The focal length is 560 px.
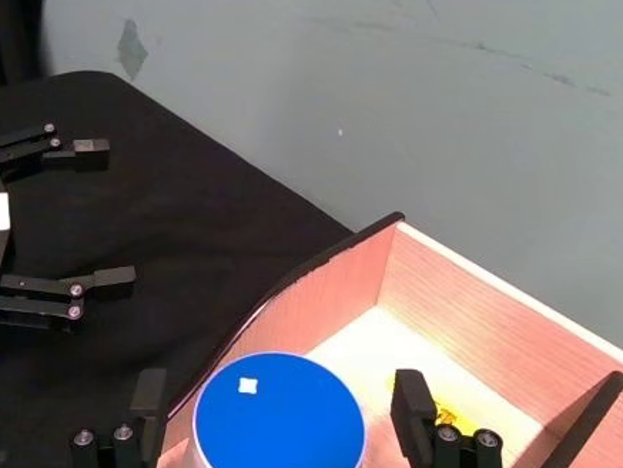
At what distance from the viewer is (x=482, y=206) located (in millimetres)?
399

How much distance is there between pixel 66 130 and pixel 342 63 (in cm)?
32.2

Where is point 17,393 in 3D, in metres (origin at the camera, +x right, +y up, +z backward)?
(-0.176, -0.096, -0.324)

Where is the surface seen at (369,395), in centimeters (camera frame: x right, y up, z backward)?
(2.5, -7.2, -25.6)

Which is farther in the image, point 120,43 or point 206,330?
point 120,43

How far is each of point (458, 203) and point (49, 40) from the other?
713mm

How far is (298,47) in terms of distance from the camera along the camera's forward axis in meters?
0.463

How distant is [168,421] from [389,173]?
28.6cm

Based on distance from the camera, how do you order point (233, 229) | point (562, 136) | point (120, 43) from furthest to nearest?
point (120, 43) > point (233, 229) > point (562, 136)

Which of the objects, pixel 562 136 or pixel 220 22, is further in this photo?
pixel 220 22

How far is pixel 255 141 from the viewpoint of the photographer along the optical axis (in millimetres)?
553

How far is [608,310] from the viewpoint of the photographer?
0.366 m

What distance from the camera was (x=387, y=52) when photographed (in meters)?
0.404

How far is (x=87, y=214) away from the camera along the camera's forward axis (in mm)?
467

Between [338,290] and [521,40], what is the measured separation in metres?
0.193

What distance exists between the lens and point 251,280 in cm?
42.5

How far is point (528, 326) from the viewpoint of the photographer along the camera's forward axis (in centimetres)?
23.9
